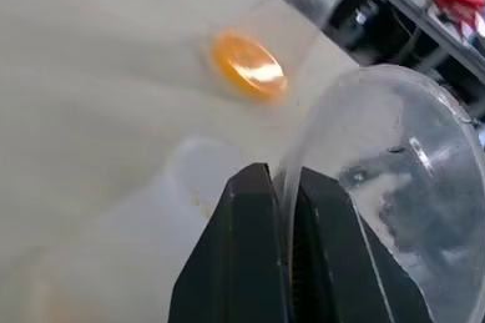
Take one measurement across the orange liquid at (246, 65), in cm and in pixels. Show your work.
Physical size ≈ 9.3 cm
Endpoints: (216, 38), (279, 94)
Apparent size = √((279 − 216)² + (94 − 38)²) = 84 px
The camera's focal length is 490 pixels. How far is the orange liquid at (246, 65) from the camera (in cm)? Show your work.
Distance = focal length × physical size / apparent size = 490 × 9.3 / 84 = 54.2 cm
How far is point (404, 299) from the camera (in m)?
0.06
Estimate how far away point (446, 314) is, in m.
0.14
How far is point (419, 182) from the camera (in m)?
0.15
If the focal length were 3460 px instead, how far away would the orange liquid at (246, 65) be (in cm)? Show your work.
Distance = focal length × physical size / apparent size = 3460 × 9.3 / 84 = 383.1 cm
